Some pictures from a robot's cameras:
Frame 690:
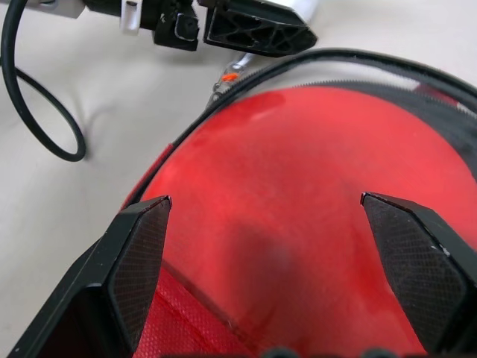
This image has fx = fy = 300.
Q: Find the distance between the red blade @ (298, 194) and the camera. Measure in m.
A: ~0.143 m.
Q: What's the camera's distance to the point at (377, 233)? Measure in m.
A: ~0.096 m.
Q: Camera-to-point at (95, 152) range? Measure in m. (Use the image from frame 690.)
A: ~0.206 m.
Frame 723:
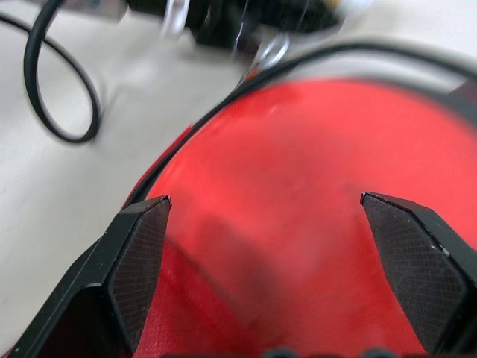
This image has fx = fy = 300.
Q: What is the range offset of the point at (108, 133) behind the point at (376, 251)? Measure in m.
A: ~0.109 m.
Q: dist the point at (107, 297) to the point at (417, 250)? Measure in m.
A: ~0.074 m.
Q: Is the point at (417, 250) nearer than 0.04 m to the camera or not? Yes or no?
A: No.
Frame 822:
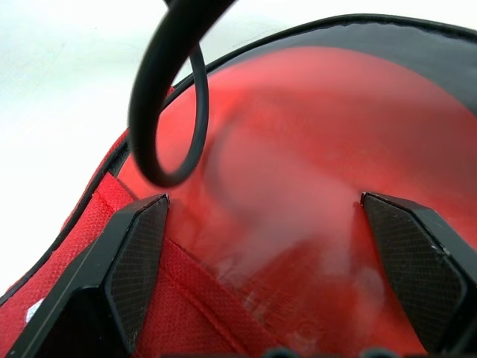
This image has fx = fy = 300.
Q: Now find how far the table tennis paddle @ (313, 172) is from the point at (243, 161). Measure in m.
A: ~0.026 m.
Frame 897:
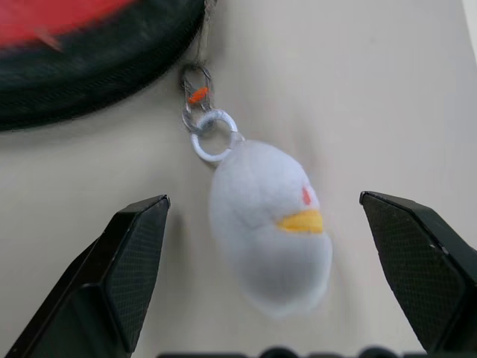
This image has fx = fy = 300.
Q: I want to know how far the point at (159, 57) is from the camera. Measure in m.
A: ~0.111 m.
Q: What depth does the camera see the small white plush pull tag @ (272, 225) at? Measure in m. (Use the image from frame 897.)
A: ~0.094 m.
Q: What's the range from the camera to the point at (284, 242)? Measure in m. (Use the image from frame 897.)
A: ~0.093 m.
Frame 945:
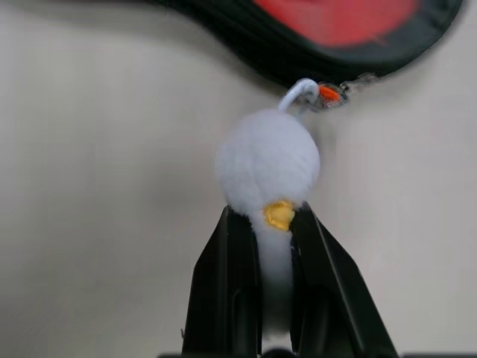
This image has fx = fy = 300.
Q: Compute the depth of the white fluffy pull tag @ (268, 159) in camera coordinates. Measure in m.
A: ~0.073 m.
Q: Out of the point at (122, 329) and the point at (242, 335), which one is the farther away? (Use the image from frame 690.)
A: The point at (242, 335).
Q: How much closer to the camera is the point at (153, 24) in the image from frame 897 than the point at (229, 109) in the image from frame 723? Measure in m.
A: 0.061 m.
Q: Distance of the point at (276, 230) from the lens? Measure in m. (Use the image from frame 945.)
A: ~0.070 m.
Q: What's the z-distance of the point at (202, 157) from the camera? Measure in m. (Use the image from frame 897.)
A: ~0.119 m.
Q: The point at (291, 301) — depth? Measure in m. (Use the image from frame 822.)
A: ~0.087 m.
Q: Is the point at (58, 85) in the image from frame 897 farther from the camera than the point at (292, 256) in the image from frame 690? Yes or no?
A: No.
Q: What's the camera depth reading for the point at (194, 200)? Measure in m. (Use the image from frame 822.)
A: ~0.105 m.
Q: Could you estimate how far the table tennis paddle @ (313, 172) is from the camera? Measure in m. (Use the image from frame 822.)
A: ~0.108 m.
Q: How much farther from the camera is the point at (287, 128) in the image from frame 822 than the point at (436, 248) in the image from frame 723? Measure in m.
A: 0.048 m.
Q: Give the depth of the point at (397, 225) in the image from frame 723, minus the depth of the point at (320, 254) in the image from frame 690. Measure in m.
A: -0.037 m.
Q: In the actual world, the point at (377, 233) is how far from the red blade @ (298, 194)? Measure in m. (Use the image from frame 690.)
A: ~0.051 m.
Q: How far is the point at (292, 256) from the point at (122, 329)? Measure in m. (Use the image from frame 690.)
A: ~0.077 m.
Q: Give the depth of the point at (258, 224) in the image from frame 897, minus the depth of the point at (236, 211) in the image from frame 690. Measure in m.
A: -0.046 m.
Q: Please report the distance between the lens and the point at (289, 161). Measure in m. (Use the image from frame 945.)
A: ~0.073 m.
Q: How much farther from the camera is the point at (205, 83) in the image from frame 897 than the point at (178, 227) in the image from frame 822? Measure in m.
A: 0.024 m.
